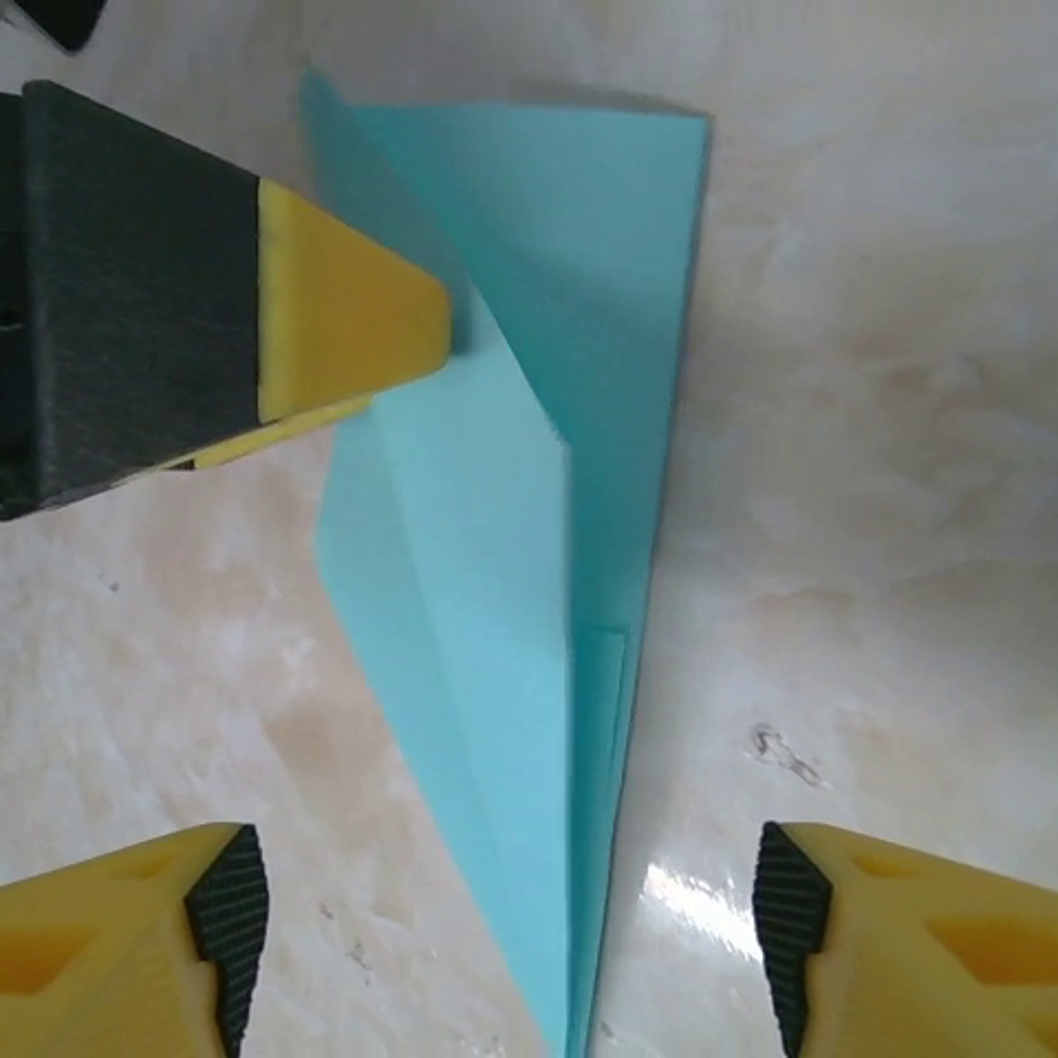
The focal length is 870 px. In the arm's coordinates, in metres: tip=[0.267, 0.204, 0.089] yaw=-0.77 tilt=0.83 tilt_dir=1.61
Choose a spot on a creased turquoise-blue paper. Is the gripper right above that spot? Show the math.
Creased turquoise-blue paper: at (587, 258)
Spot straight below the gripper: (785, 762)
Gap right in the image ~ -0.038 m
Gap up in the image ~ 0.101 m
Image right, in the arm's axes = (cos(yaw), sin(yaw)) = (cos(-0.77), sin(-0.77)) = (0.718, -0.696)
Image up, in the arm's axes = (-sin(yaw), cos(yaw)) = (0.696, 0.718)
Move = gap right * image right + gap up * image up = -0.038 * (0.718, -0.696) + 0.101 * (0.696, 0.718) = (0.043, 0.099) m
New position = tip + move = (0.267, 0.204) + (0.043, 0.099) = (0.310, 0.303) m
Length of the move = sqrt(0.043**2 + 0.099**2) = 0.108 m
Lined up (within 0.02 m)? 0.108 >= 0.02, so no
